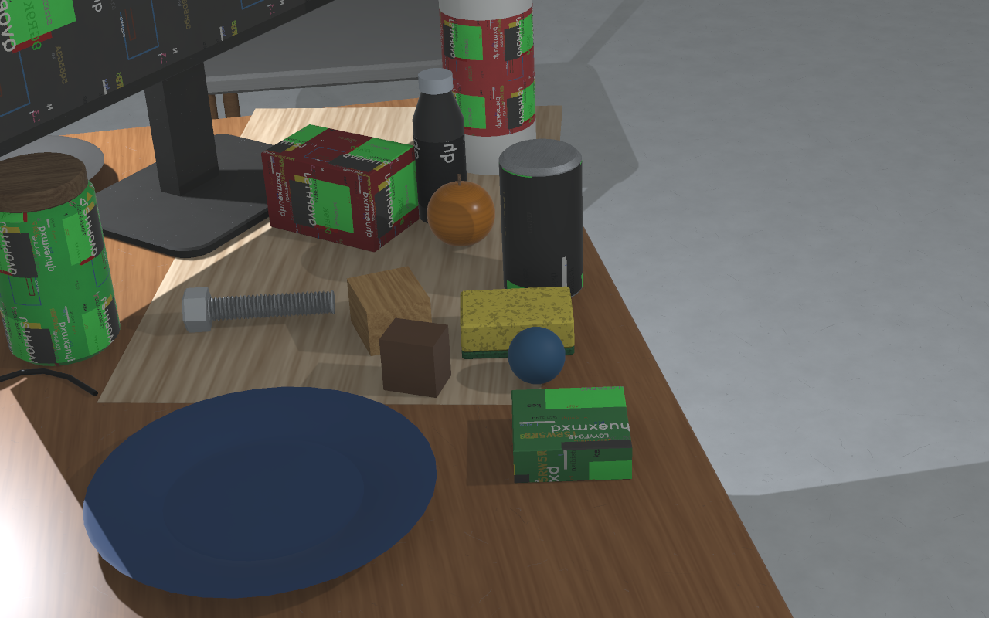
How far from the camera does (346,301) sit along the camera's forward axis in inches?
48.77

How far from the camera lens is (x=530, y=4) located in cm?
139.2

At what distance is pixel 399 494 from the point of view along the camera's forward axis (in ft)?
3.238

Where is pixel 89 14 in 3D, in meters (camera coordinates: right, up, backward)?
(-0.337, 0.245, -1.244)

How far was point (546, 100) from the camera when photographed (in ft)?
11.204

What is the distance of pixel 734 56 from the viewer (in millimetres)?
3608

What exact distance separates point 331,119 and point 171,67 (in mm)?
268

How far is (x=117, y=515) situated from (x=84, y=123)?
258.1cm

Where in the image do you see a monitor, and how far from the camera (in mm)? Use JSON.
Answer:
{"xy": [124, 59], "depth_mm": 1289}

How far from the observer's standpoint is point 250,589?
0.905 meters

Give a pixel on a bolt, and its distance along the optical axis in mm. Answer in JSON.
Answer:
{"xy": [249, 307], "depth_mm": 1199}

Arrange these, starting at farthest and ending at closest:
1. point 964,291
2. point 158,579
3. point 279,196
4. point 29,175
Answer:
point 964,291
point 279,196
point 29,175
point 158,579

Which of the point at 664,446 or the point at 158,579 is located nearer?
the point at 158,579

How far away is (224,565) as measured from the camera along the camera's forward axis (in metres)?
0.938

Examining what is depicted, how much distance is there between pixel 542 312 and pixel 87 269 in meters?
0.348

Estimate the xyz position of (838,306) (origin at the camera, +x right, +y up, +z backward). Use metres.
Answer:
(0.588, 0.005, -2.554)

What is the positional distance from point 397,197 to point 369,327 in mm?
209

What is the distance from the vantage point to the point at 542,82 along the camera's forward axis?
3.512m

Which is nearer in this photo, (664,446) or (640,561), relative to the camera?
(640,561)
